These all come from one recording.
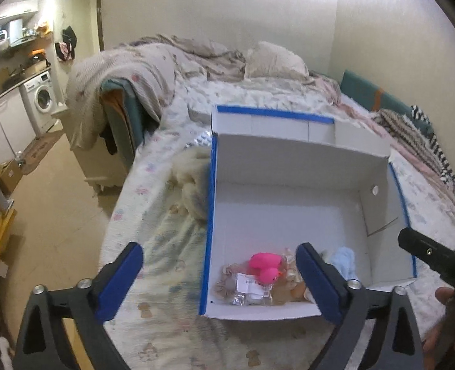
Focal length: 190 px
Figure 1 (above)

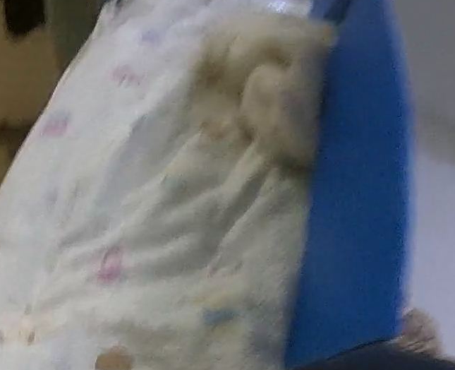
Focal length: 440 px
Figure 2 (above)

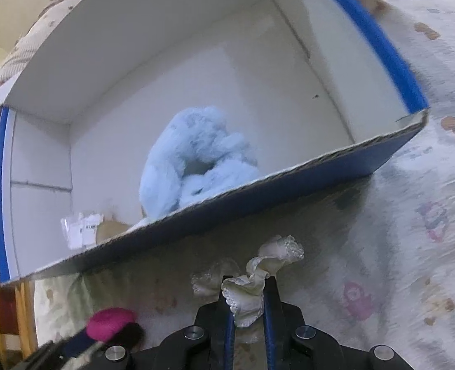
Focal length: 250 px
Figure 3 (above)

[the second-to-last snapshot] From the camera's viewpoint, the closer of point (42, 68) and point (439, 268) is point (439, 268).
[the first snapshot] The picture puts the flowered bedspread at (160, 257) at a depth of 28.8 cm.
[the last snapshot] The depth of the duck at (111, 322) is 17.6 cm.
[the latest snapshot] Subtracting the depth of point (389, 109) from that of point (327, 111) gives 10.1 cm.
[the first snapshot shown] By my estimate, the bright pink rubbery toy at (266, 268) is 24.8 cm from the camera.
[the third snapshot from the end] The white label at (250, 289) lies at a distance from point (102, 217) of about 95.0 cm.
